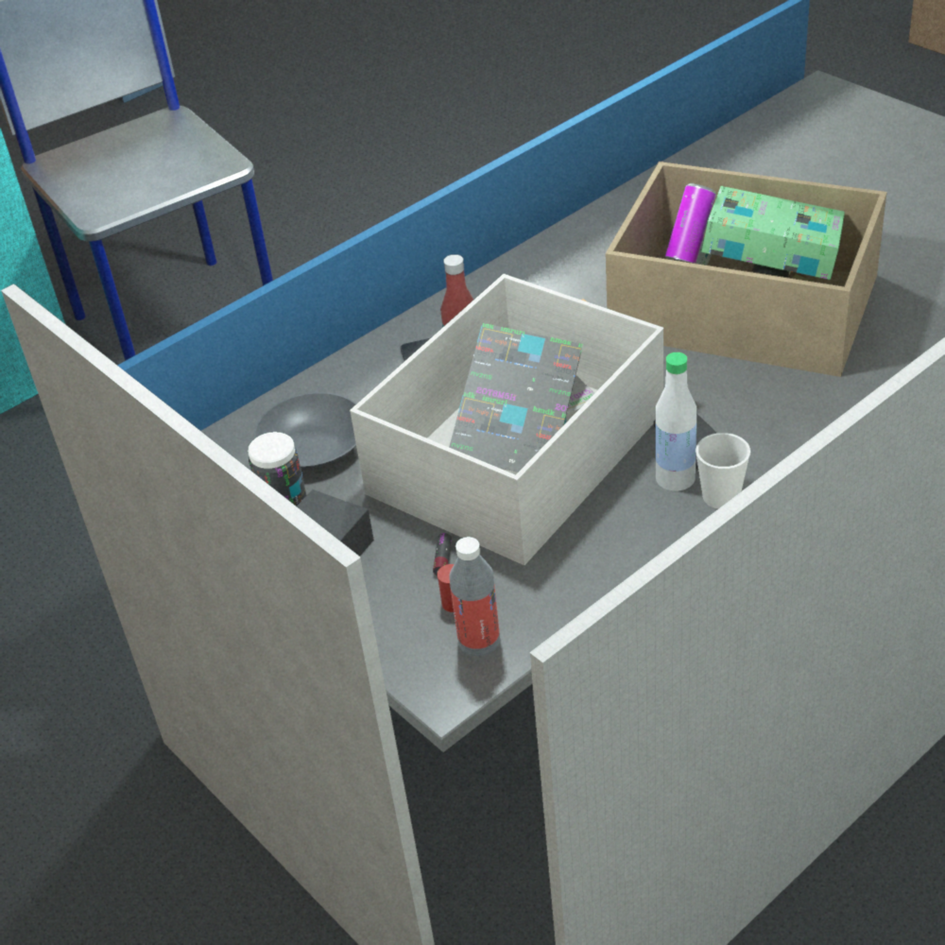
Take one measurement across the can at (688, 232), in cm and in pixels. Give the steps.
Real size ≈ 13.2 cm
Edge pixels: (680, 261), (702, 186)
Size in pixels = √((702 − 680)² + (261 − 186)²) = 78 px
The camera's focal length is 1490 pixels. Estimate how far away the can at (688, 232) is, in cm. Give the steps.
Depth = focal length × real size / size in pixels = 1490 × 13.2 / 78 = 252.2 cm
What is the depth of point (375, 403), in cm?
223.7
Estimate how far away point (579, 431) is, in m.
2.167
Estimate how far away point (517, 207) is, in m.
2.808
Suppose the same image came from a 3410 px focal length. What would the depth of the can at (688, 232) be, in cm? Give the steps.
Depth = focal length × real size / size in pixels = 3410 × 13.2 / 78 = 577.1 cm
